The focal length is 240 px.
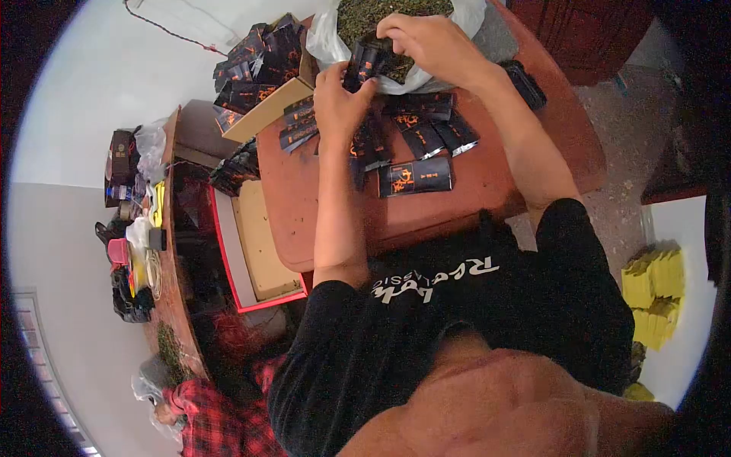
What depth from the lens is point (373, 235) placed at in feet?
1.478

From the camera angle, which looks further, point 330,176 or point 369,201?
point 369,201

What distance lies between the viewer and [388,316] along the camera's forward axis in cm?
32.8

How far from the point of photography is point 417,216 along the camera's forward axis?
41.2cm

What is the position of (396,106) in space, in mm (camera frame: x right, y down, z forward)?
(56, -226, 395)

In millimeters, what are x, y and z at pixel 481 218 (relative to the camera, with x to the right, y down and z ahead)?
(195, -15, 364)

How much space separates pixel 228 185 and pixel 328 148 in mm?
702

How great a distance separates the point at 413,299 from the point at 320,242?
0.164 metres

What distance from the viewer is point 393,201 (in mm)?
421

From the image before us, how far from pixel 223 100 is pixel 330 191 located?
1.210 feet

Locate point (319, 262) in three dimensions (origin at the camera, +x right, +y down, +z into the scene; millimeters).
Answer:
(-72, 55, 356)

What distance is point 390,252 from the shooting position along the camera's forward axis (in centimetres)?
43.8

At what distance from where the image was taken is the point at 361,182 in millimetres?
436

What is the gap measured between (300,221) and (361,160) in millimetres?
194

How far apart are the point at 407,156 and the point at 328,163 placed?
150 mm

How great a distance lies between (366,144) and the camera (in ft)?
1.377

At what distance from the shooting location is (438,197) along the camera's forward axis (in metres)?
0.392

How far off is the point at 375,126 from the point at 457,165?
6.53 inches

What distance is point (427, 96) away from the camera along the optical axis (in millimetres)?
371
